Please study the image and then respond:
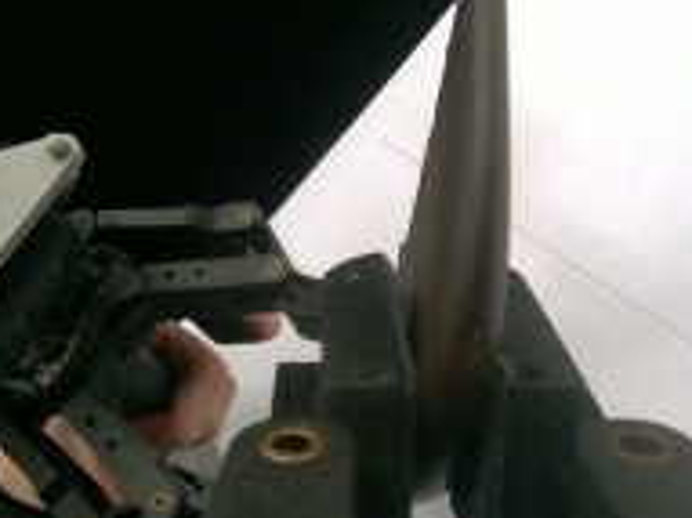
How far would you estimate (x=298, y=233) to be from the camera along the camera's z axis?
523 millimetres

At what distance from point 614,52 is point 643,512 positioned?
0.378m

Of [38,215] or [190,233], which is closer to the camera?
[38,215]

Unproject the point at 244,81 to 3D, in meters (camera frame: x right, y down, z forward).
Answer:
(-0.149, -0.260, 1.167)

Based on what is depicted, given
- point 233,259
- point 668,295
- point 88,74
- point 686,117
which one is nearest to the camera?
point 233,259

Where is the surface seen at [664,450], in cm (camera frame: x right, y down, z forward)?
(2.8, 1.7, 6.9)

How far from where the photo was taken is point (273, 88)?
46.76 inches

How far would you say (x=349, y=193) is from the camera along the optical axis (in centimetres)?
50.5

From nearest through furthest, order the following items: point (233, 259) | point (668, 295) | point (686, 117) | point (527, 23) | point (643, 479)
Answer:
point (643, 479) < point (233, 259) < point (668, 295) < point (686, 117) < point (527, 23)

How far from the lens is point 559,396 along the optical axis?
2.97 inches

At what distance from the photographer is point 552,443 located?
0.076 m

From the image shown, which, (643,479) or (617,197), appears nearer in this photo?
(643,479)

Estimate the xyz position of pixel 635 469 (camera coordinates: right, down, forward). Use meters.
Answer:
(0.025, 0.018, 0.066)

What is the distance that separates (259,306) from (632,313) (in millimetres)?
156

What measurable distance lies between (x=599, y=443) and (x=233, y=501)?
33mm

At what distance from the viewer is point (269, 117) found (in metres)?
1.202

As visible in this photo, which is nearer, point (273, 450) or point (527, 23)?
point (273, 450)

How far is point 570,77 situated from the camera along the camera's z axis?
41.3cm

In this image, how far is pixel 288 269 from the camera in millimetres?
233

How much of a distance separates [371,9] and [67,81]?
17.94 inches

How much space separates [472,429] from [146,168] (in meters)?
1.133

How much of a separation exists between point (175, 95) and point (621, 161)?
2.904 ft

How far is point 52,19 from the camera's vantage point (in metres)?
1.035
